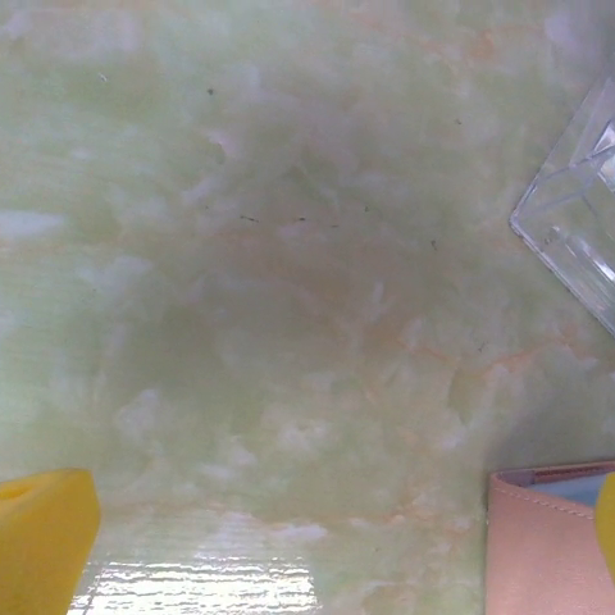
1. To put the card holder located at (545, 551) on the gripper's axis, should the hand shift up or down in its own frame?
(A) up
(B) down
B
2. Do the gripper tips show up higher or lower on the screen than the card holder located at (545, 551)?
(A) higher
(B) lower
A
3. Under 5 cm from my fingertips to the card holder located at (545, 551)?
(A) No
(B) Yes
A
